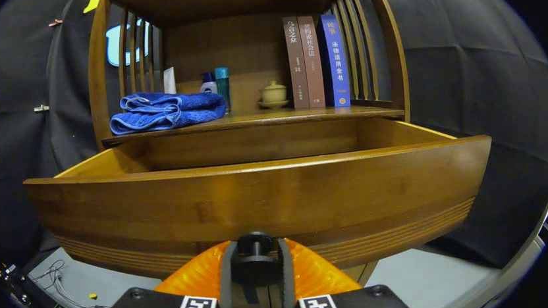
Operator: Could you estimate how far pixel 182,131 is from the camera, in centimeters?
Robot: Approx. 29.9 cm
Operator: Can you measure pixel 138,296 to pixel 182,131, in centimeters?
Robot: Approx. 27.8 cm
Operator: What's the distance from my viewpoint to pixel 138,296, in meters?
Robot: Approx. 0.056 m
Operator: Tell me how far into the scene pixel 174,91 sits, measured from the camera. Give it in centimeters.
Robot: Approx. 52.3 cm
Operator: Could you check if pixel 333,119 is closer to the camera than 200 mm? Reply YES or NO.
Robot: NO
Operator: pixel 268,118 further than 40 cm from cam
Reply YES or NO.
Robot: NO
